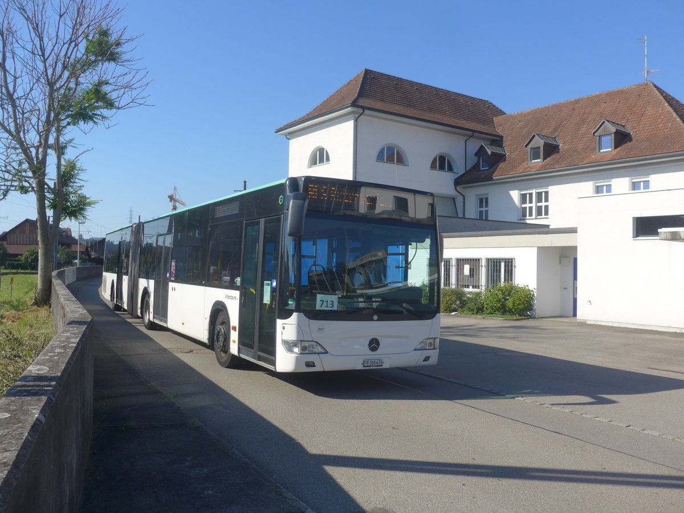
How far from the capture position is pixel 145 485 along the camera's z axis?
196 inches

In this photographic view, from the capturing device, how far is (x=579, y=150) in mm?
34844

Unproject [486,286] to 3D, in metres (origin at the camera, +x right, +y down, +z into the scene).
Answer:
(5.89, 1.22, 24.86)

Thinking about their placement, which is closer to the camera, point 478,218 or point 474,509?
point 474,509

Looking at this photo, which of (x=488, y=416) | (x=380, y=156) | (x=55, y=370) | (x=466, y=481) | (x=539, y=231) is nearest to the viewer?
(x=55, y=370)

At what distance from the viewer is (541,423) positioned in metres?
7.42

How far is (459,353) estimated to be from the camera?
13539 millimetres

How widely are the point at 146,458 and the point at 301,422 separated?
1.99m

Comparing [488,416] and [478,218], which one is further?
[478,218]

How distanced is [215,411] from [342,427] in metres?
1.66

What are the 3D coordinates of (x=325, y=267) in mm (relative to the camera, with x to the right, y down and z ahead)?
(-229, 144, 8320)

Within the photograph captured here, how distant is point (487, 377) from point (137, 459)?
6644mm

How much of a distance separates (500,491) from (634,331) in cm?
1547

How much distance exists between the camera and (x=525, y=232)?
23219mm

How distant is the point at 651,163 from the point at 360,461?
29.5 metres

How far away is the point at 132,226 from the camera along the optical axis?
781 inches

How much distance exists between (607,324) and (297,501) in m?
17.8

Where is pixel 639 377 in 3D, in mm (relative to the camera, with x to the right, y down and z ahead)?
(5381, 2178, 11016)

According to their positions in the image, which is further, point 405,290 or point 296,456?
point 405,290

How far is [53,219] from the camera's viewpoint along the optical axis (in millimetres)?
22609

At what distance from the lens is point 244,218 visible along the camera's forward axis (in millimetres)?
10188

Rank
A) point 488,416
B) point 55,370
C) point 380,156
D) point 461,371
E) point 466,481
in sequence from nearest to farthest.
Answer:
1. point 55,370
2. point 466,481
3. point 488,416
4. point 461,371
5. point 380,156

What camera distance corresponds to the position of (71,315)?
8508 mm
